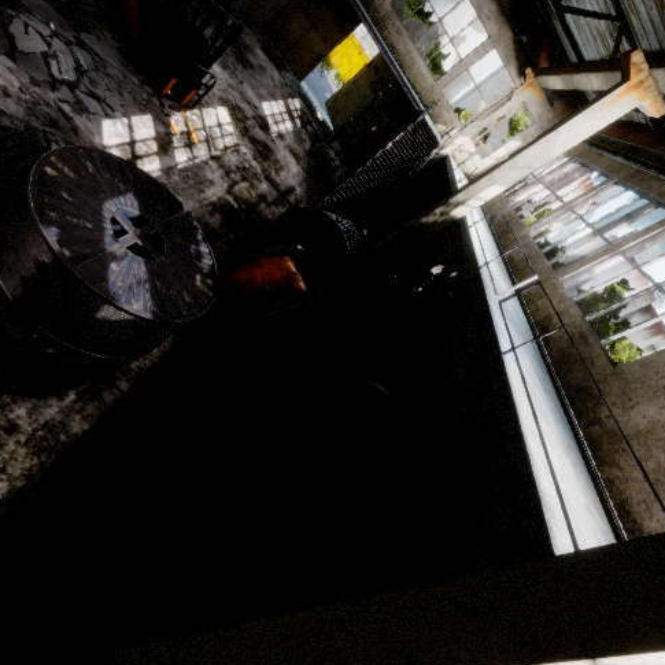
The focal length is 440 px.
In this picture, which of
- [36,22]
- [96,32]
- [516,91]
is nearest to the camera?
[36,22]

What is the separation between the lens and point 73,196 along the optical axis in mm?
4016

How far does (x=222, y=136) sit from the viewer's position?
11.6 meters

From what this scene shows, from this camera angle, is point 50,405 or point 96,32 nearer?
point 50,405

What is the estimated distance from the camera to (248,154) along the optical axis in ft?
40.7

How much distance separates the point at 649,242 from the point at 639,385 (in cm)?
461

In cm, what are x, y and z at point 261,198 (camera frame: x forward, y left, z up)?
(1167, 192, 355)

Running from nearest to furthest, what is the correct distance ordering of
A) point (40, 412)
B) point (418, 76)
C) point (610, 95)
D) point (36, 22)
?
point (40, 412)
point (36, 22)
point (610, 95)
point (418, 76)

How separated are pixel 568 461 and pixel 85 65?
1010 cm

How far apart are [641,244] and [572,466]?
22.6 ft

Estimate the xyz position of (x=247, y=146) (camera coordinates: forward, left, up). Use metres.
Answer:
(12.59, 2.46, 5.32)

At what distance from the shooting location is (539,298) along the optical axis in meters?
10.3

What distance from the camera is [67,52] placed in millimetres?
7598

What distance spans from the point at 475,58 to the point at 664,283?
15.7 m

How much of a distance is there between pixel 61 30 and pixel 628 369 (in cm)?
1136

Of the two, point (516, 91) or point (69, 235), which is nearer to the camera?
point (69, 235)

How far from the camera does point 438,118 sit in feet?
68.3

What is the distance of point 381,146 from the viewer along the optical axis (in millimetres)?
20020

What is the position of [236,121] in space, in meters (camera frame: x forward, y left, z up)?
(12.80, 2.83, 6.12)

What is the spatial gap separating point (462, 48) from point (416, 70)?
51677 mm

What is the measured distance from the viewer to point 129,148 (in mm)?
8048

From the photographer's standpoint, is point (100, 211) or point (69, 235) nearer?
point (69, 235)

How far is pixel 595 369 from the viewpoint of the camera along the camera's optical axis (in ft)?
24.5
